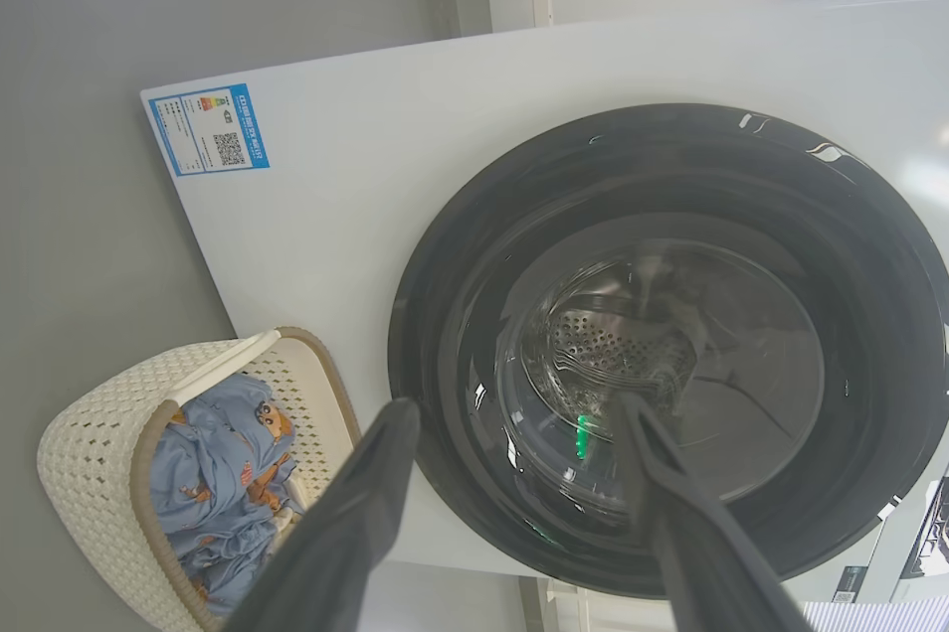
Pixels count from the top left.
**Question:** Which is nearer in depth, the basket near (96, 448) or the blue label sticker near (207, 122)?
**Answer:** The basket, I think.

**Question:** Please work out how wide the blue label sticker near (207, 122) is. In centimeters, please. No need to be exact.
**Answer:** I'd put it at 6 centimeters.

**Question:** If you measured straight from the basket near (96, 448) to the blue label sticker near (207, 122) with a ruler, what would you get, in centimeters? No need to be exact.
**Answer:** My estimate is 25 centimeters.

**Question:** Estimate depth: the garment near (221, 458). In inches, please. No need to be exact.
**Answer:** The depth is 16 inches.

